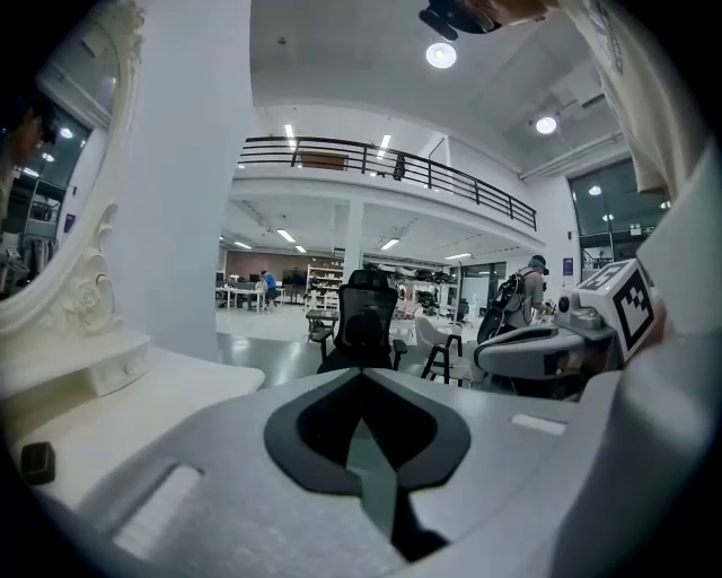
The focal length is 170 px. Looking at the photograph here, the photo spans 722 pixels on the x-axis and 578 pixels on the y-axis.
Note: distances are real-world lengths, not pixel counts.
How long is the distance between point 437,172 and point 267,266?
17.598 ft

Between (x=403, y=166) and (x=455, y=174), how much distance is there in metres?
1.310

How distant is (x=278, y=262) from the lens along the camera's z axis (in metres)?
5.175

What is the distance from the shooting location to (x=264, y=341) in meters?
2.637

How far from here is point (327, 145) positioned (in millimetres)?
2750

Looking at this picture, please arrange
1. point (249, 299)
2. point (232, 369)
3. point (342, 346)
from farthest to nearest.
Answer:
1. point (249, 299)
2. point (342, 346)
3. point (232, 369)

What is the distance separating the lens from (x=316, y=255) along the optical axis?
17.753 ft

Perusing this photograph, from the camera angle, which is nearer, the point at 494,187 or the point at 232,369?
the point at 232,369

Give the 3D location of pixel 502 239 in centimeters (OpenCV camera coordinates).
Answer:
(359.1, -122.2, 350.6)

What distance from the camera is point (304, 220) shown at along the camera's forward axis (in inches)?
148.06

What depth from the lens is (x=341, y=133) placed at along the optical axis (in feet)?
10.729

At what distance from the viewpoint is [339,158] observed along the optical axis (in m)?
2.696

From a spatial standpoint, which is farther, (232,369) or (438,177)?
(438,177)

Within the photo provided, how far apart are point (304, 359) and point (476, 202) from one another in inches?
184.57

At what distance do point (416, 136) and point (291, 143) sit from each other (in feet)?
9.712

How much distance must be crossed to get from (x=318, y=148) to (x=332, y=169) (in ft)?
2.560

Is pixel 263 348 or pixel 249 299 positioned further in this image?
pixel 249 299

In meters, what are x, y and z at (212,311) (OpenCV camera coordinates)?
(-0.802, 0.125, 0.744)

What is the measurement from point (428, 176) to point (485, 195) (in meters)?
1.632

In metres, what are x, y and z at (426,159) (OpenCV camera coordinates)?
(1.420, -2.771, 3.025)

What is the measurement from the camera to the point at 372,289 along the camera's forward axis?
4.820ft

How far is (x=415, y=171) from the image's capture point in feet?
9.984

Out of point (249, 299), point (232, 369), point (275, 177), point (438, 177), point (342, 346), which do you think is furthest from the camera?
point (249, 299)
